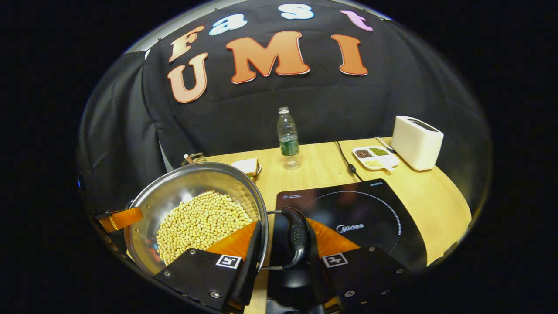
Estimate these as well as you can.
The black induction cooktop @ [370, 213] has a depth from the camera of 20.5 cm.
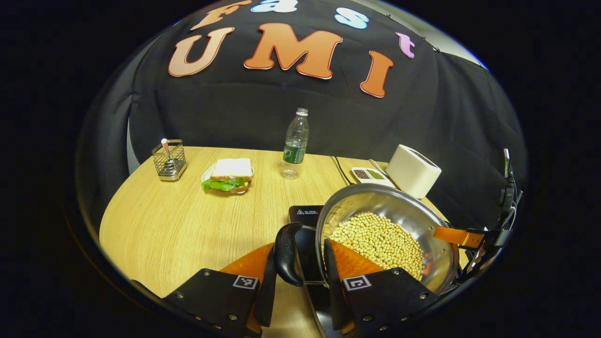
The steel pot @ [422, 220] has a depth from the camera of 19.1 cm.
